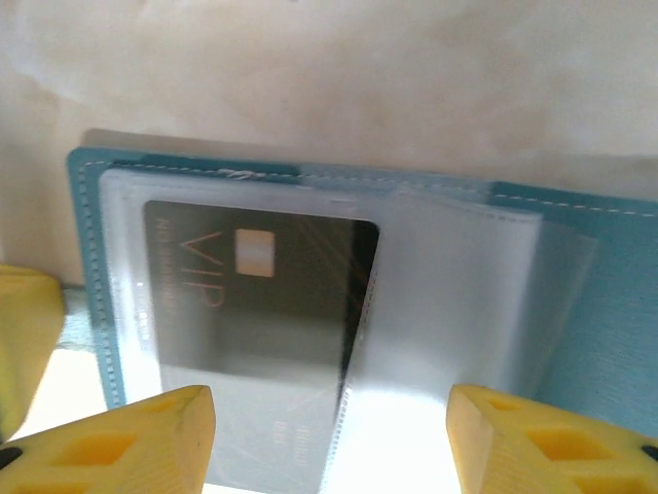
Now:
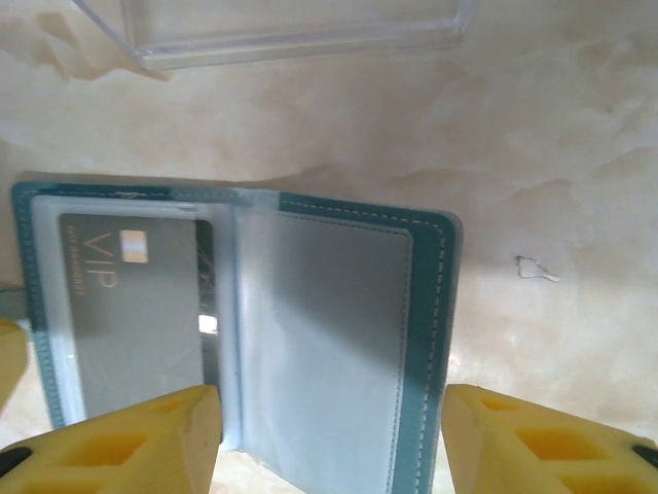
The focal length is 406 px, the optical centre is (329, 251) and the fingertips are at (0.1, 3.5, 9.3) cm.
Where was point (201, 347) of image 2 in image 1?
[336, 392]
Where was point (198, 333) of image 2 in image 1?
[336, 375]
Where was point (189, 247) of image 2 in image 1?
[339, 258]
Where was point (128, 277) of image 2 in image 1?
[242, 294]
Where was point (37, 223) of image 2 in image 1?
[110, 211]
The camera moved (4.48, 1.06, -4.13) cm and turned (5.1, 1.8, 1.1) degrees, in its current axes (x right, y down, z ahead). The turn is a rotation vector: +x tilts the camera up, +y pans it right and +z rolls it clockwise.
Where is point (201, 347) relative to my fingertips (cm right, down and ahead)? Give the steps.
Same point in image 1: (336, 392)
Lens distortion: small
Without the rotation = (336, 392) rotated by (-5.1, -1.8, -1.1) degrees = (326, 434)
Disparity in x = 326 − 201 = 125 px
Pixels from centre = 326 − 329 = -3 px
Depth = (focal length × move right − pixels from centre × move ahead) ÷ disparity = (406 × 4.48 − (-3) × (-4.13)) ÷ 125 = (1818.88 − 12.39) ÷ 125 = 1806.49 ÷ 125 = 14.5 cm
Right of the camera = (x − centre x) × depth ÷ focal length = (201 − 329) × 14.5 ÷ 406 = -4.6 cm
Down from the camera = (y − centre y) × depth ÷ focal length = (347 − 251) × 14.5 ÷ 406 = 3.4 cm
Offset = (right, down, depth) − fingertips = (-4.6, 3.4, 14.5) − (0.1, 3.5, 9.3) = (-4.7, -0.1, 5.2) cm
Is that point where the fingertips would close? no
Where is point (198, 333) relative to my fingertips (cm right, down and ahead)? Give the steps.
Same point in image 1: (336, 375)
Lens distortion: small
Without the rotation = (336, 375) rotated by (-5.1, -1.8, -1.1) degrees = (326, 416)
Disparity in x = 326 − 198 = 128 px
Pixels from centre = 326 − 329 = -3 px
Depth = (focal length × move right − pixels from centre × move ahead) ÷ disparity = (406 × 4.48 − (-3) × (-4.13)) ÷ 128 = (1818.88 − 12.39) ÷ 128 = 1806.49 ÷ 128 = 14.1 cm
Right of the camera = (x − centre x) × depth ÷ focal length = (198 − 329) × 14.1 ÷ 406 = -4.5 cm
Down from the camera = (y − centre y) × depth ÷ focal length = (333 − 251) × 14.1 ÷ 406 = 2.8 cm
Offset = (right, down, depth) − fingertips = (-4.5, 2.8, 14.1) − (0.1, 3.5, 9.3) = (-4.6, -0.7, 4.8) cm
Is that point where the fingertips would close? no
